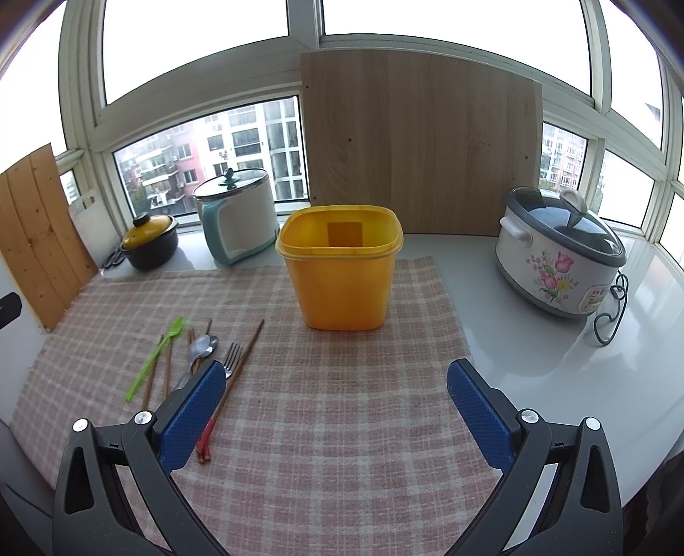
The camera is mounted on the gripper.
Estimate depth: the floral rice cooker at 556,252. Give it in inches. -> 11.0in, roughly.
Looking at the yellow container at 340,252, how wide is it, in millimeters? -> 119mm or so.
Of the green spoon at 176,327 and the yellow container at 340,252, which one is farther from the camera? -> It would be the green spoon.
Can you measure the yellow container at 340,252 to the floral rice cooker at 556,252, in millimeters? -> I'd say 314mm.
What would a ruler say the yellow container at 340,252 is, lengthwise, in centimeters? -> I'd put the yellow container at 340,252 at 17.0cm.
